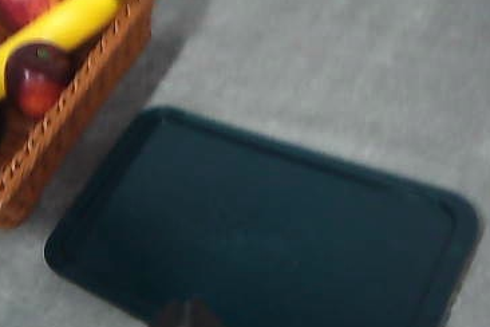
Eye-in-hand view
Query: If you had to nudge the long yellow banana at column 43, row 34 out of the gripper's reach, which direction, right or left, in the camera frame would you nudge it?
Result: left
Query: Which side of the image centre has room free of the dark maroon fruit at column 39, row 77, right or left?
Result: right
